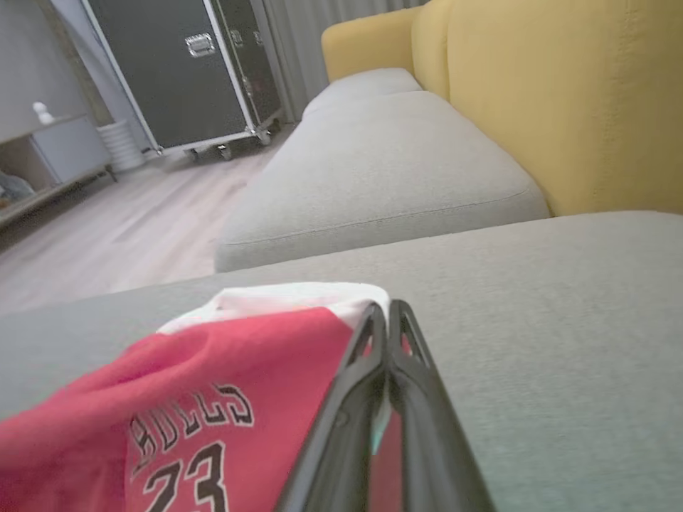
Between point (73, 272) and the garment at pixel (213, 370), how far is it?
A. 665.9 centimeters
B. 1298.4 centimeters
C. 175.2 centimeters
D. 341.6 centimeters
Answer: C
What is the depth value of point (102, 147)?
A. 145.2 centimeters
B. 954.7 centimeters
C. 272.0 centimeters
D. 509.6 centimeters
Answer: C
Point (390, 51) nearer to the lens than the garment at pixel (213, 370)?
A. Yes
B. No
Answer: B
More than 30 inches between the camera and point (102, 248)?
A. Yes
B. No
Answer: A
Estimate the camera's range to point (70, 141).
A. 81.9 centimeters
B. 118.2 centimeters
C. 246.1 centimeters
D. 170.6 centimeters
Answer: C
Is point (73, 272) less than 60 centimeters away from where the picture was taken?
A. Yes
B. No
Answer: B
